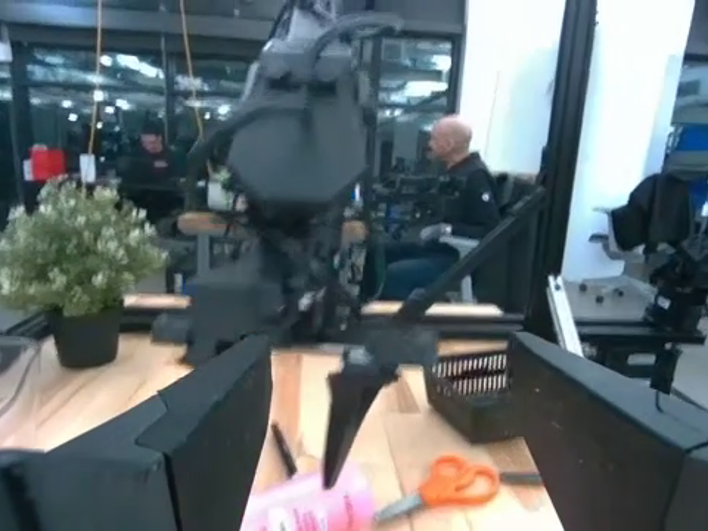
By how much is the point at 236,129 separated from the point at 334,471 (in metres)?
0.200

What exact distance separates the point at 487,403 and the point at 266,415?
38.7cm

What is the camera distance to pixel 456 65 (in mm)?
4088

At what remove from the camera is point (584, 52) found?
65.8 cm

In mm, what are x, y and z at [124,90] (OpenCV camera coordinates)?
(-1812, -1380, 3762)

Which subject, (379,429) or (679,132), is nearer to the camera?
(379,429)

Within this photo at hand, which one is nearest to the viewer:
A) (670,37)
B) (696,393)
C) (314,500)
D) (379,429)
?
(314,500)

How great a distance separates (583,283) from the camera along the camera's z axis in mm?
3808

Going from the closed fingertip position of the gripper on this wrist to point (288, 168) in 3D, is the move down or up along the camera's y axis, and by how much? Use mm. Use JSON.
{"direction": "up", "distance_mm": 66}

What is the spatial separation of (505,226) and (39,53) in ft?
14.285

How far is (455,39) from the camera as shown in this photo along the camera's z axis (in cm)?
407.6

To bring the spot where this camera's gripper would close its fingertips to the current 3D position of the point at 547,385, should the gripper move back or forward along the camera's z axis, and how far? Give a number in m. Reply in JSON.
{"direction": "back", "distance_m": 0.021}

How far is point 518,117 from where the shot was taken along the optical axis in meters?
4.124

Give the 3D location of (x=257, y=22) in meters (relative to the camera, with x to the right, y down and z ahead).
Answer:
(-0.754, -1.893, 3.726)

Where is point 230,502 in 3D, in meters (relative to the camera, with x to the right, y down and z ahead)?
(-0.020, 0.039, 0.078)

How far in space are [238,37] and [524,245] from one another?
12.005 feet

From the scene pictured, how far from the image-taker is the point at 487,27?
4033 millimetres

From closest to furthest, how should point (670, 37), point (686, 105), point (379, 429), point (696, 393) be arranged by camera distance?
1. point (379, 429)
2. point (696, 393)
3. point (670, 37)
4. point (686, 105)

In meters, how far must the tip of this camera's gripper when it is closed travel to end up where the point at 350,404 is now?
0.172

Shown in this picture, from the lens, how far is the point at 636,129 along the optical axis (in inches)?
151.36

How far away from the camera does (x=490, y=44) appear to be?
4050 millimetres

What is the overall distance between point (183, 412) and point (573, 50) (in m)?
0.753

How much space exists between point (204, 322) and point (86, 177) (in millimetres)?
4204

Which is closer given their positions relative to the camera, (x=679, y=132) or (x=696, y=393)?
(x=696, y=393)

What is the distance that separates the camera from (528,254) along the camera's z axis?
0.752 m

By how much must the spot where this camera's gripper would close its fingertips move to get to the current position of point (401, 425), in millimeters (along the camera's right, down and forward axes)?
(39, 144, 380)

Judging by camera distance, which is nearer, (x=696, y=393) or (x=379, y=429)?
(x=379, y=429)
